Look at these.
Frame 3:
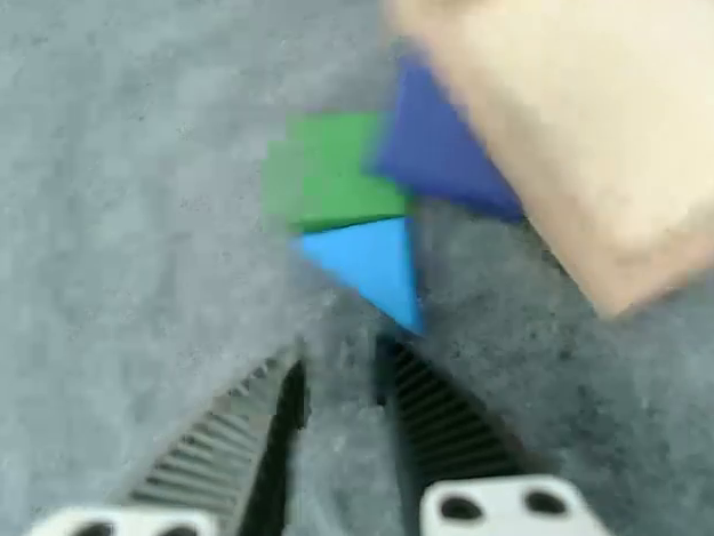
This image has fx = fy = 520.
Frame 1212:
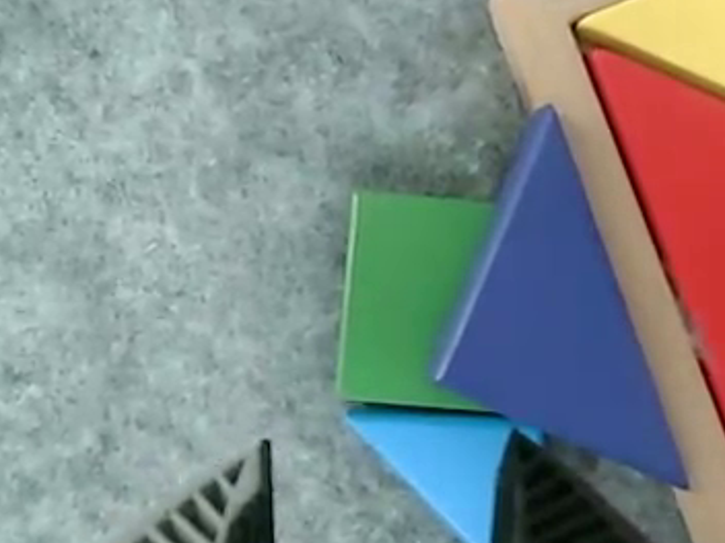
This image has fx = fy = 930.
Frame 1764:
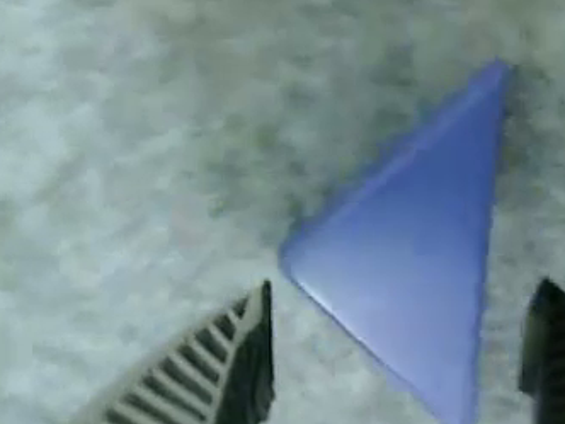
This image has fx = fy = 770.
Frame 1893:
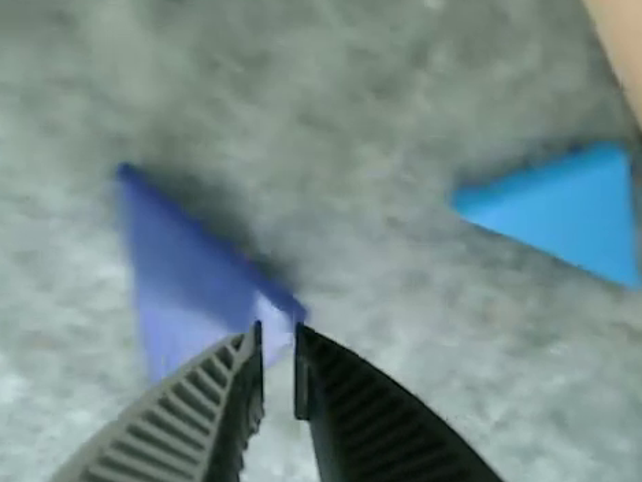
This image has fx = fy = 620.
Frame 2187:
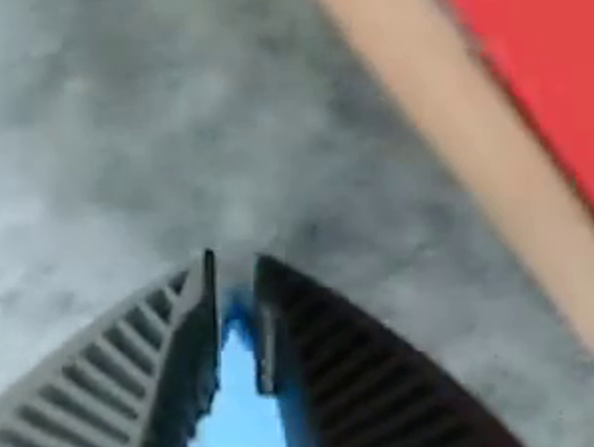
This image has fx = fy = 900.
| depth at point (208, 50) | 120 mm |
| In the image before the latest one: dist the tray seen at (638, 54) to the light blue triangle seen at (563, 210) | 34 mm |
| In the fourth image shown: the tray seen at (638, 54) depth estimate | 120 mm |
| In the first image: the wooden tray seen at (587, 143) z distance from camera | 138 mm |
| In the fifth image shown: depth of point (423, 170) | 128 mm |
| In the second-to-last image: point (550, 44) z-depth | 129 mm |
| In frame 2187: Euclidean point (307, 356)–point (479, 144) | 34 mm |
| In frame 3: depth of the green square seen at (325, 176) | 143 mm |
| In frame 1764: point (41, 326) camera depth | 167 mm |
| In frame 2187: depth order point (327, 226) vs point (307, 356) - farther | Point (327, 226) |
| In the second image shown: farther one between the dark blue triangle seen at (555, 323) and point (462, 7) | Point (462, 7) |
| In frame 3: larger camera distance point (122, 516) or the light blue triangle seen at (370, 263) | The light blue triangle seen at (370, 263) |
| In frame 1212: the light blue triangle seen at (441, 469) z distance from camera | 154 mm |
